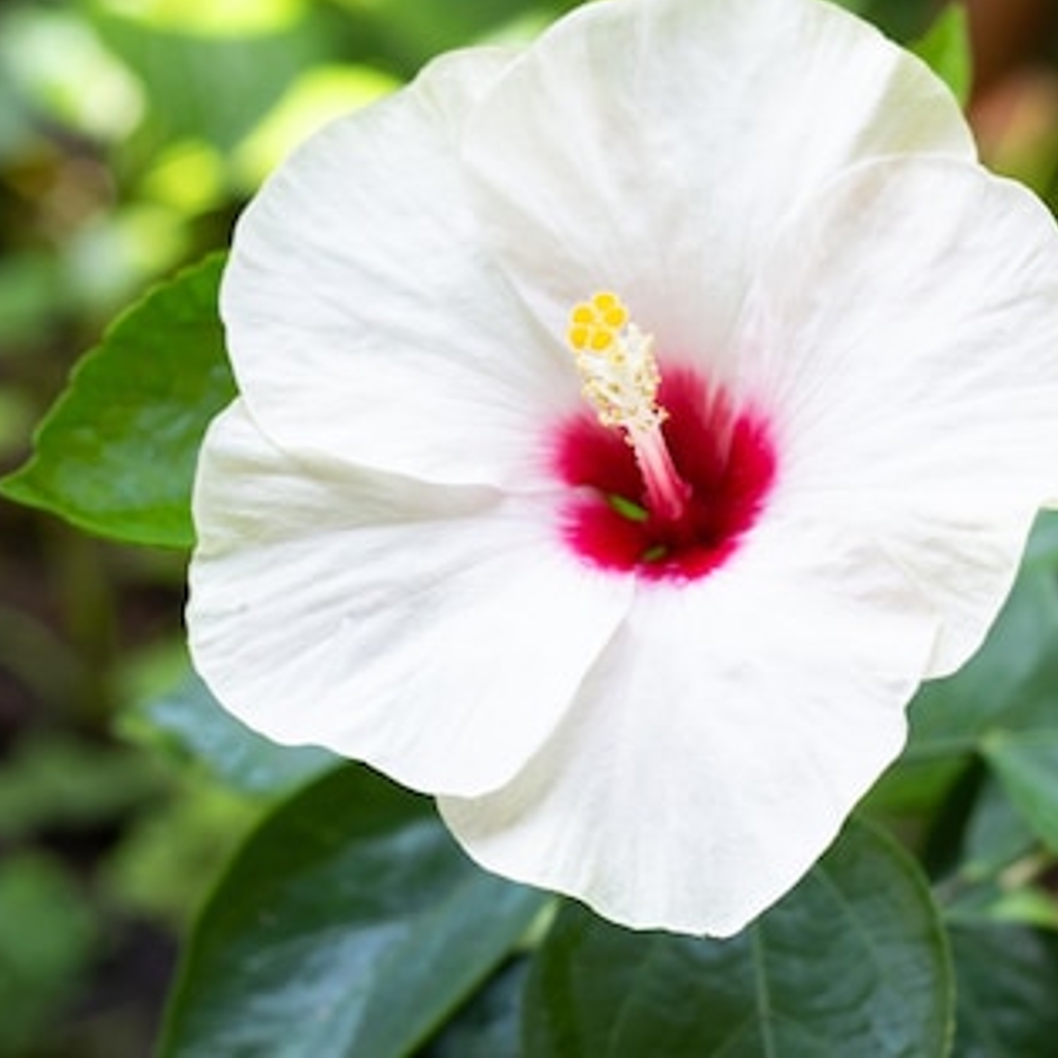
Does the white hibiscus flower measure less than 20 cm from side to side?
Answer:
yes
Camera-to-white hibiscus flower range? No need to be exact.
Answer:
42 cm
